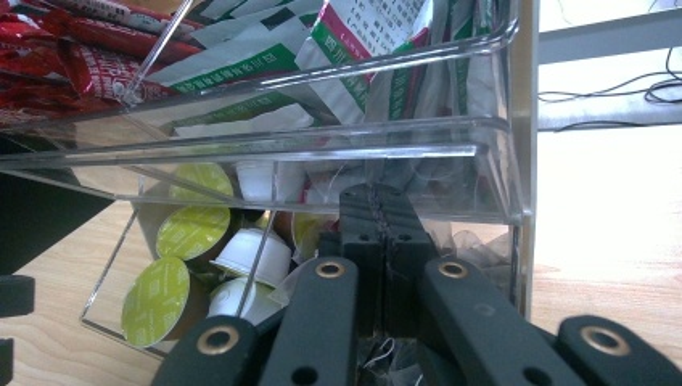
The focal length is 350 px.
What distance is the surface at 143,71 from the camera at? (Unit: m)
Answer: 0.135
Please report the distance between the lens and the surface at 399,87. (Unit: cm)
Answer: 9.1
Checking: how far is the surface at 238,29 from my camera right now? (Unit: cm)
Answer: 12.0
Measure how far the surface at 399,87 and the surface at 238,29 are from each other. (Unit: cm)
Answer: 6.4
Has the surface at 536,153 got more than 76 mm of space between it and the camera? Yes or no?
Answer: Yes
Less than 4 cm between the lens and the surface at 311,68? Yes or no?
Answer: No
